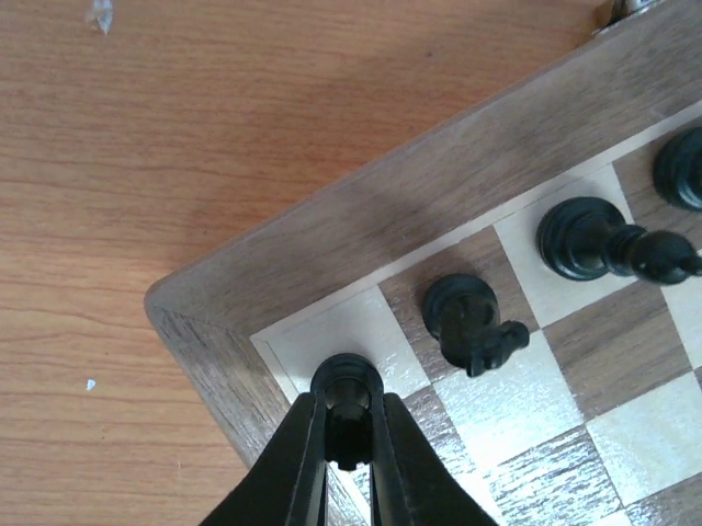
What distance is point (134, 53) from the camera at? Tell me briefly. Looks like 11.4cm.
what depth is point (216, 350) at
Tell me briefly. I'd say 10.5cm.
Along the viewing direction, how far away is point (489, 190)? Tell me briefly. 9.9cm or so.
